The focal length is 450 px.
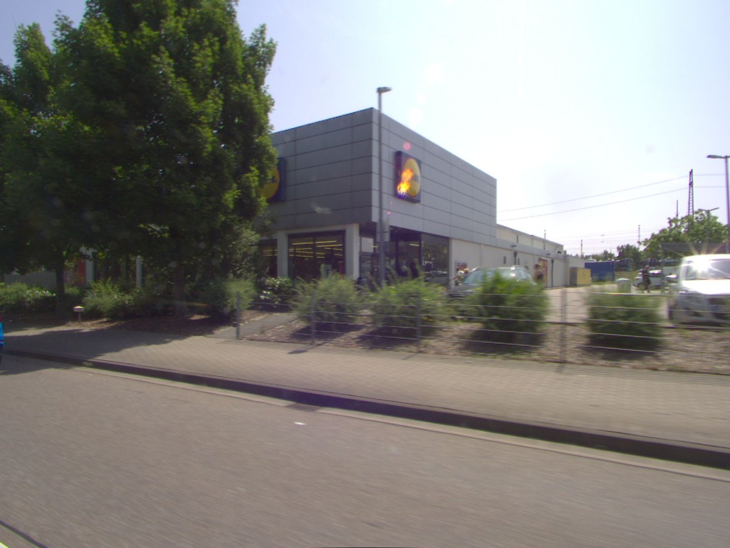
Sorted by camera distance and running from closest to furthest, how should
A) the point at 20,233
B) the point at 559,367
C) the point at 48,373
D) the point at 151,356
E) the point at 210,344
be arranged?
the point at 559,367 < the point at 48,373 < the point at 151,356 < the point at 210,344 < the point at 20,233

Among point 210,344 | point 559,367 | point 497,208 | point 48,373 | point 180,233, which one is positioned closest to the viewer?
point 559,367

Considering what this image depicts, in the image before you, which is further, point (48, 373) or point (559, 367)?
point (48, 373)

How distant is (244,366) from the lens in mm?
7705

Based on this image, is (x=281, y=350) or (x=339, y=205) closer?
(x=281, y=350)

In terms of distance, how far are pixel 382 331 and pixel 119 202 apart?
808cm

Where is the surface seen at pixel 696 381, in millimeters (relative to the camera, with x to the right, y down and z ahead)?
(4386, 1362, 5912)

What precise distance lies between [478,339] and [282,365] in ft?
12.6

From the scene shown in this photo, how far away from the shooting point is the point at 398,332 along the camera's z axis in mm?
9484

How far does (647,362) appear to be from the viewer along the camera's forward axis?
22.3 feet

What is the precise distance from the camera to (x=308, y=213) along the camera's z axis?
20493 millimetres

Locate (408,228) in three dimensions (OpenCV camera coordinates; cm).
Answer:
(202, -205, 2099)

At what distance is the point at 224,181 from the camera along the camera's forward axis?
12.9 metres

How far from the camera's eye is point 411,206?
21.2 metres

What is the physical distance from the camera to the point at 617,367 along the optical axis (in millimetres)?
6756

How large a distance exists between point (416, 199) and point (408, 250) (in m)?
6.14

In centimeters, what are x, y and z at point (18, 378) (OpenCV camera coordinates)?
(-584, 169, 749)

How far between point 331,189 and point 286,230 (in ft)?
10.7

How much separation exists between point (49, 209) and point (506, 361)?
11.3 m

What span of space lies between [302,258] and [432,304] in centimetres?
1828

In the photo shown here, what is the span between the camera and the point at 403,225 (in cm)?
2045

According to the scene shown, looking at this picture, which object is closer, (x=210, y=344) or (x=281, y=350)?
(x=281, y=350)

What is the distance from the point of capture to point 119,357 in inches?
346
